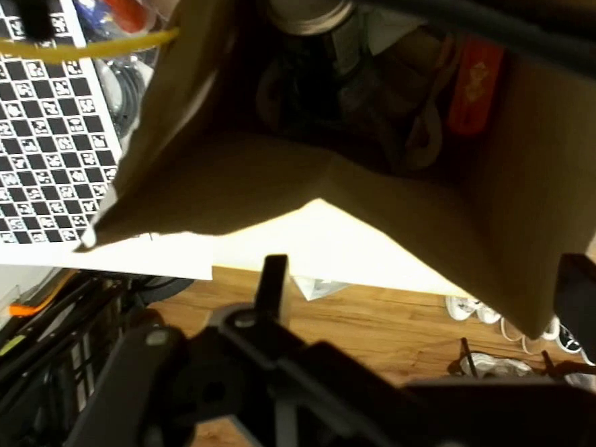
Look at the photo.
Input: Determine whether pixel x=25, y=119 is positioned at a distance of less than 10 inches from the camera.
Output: no
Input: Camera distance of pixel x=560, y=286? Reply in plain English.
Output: Seen from the camera, pixel x=560, y=286 lies at a depth of 153 millimetres.
